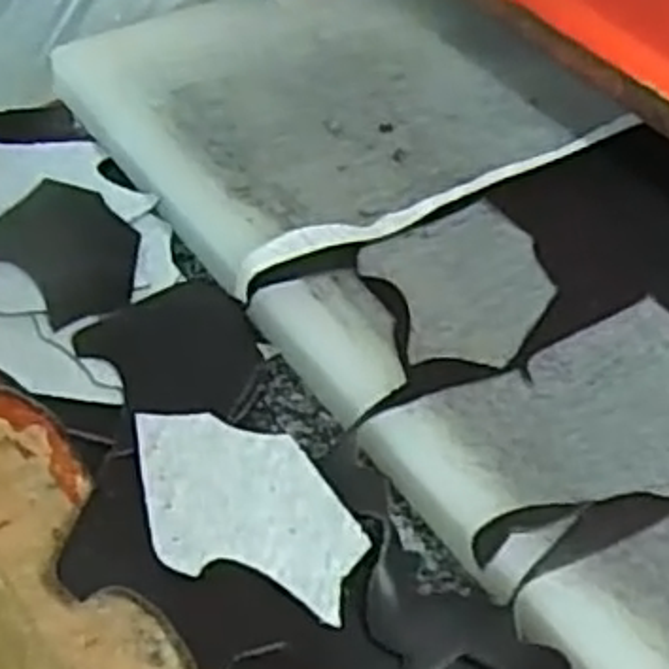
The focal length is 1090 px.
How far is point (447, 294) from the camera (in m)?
0.631
